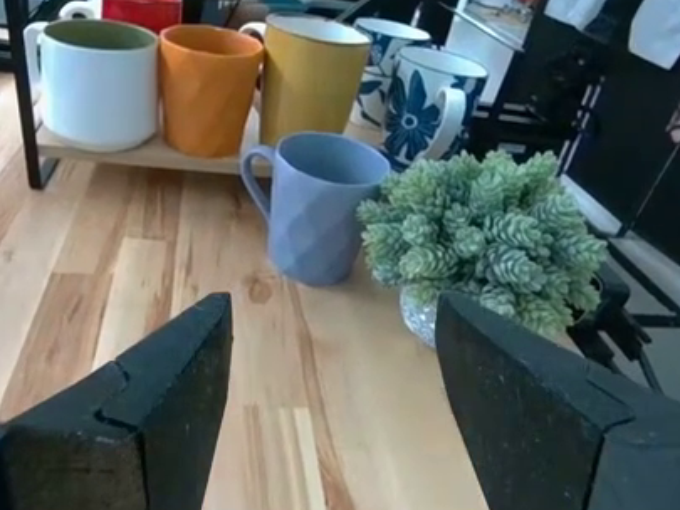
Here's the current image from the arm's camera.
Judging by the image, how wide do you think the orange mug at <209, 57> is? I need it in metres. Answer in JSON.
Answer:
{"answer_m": 0.081}
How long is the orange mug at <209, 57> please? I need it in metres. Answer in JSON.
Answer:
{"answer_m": 0.123}
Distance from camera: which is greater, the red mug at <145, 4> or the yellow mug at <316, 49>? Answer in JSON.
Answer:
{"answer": "red mug"}
